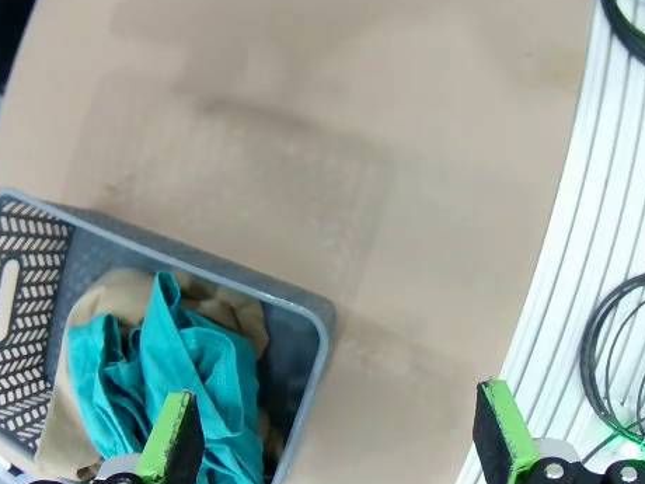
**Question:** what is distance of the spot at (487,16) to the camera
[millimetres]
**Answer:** 419 mm.

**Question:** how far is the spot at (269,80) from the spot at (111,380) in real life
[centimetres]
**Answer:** 29.3 cm.

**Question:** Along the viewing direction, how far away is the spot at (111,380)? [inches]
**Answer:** 12.7 in.

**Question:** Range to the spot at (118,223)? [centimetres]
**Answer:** 42.0 cm.

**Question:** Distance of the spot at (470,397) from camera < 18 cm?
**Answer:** No.

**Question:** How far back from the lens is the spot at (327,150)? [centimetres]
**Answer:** 44.5 cm.

